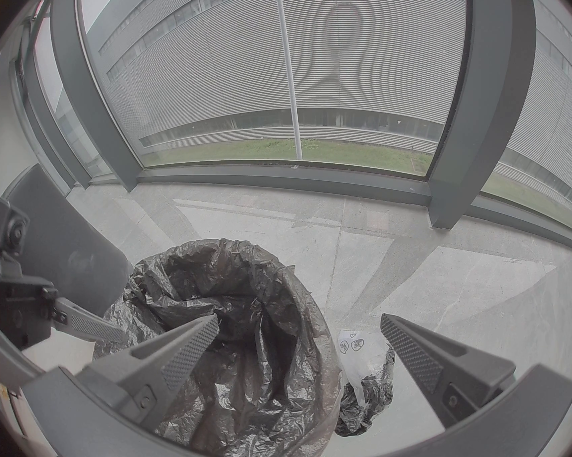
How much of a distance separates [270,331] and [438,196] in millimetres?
519

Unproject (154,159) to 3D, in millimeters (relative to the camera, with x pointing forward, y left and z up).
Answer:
(792, 723, 377)

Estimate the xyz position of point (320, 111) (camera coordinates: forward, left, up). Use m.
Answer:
(0.429, -0.093, 0.329)

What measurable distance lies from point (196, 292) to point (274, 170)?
492 mm

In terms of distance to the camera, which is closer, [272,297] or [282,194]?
[272,297]

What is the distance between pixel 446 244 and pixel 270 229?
489 mm

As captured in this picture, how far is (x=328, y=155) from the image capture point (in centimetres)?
52.9

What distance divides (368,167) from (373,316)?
1.411ft

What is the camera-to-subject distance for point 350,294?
0.342 m

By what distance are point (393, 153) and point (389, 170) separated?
56 millimetres

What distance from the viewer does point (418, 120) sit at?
34.3 centimetres

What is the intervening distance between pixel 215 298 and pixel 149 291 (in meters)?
0.073

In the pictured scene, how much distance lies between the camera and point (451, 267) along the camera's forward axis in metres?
0.322

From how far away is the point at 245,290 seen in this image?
6.98 inches

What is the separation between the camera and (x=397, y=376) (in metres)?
0.223

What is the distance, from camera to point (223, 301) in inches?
7.03

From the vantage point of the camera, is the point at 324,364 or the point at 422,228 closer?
the point at 324,364

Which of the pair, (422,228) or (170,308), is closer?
(170,308)

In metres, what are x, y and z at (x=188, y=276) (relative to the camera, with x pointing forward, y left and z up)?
(0.167, 0.102, -0.050)

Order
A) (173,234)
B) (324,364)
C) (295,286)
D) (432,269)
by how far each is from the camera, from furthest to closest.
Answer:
1. (173,234)
2. (432,269)
3. (295,286)
4. (324,364)

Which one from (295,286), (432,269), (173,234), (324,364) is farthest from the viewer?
(173,234)

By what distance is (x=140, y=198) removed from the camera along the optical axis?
73.9 cm

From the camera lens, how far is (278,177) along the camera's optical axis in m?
0.554
